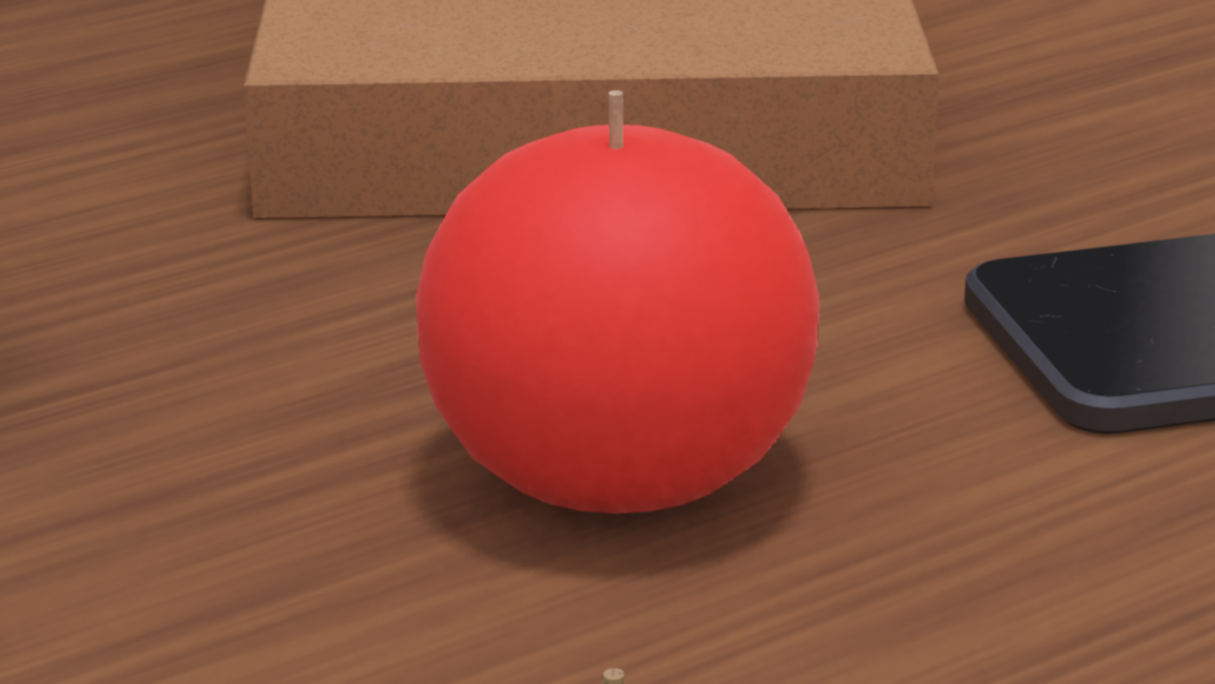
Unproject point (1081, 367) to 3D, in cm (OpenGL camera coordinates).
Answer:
(9.3, -0.5, -54.8)

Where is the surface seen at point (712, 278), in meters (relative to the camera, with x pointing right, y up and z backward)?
(0.018, 0.011, -0.478)

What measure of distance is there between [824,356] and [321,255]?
11.9 centimetres

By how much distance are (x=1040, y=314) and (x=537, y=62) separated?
0.438 ft

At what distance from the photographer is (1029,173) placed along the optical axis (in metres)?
0.656

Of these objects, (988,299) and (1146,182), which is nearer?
(988,299)

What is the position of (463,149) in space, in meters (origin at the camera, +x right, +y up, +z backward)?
(-0.032, 0.043, -0.628)

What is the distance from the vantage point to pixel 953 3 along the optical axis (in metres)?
0.761

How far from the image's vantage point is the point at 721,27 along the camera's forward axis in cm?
64.8

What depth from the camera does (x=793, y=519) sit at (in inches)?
20.15

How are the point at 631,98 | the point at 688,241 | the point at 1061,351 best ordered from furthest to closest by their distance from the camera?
the point at 631,98 > the point at 1061,351 > the point at 688,241

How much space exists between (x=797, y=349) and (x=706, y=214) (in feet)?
0.100

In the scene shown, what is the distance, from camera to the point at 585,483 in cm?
48.9

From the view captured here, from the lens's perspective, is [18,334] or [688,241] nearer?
[688,241]

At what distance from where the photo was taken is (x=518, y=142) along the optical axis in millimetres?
627

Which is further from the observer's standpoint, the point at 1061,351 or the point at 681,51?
the point at 681,51

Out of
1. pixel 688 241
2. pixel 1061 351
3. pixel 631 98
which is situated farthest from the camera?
pixel 631 98

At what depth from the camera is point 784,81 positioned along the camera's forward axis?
62.2 cm

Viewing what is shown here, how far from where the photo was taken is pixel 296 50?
0.637m

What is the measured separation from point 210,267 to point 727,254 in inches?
6.69

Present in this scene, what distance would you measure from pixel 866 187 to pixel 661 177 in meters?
0.156

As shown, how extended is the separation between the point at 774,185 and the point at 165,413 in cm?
15.8

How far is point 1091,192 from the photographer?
2.117 ft
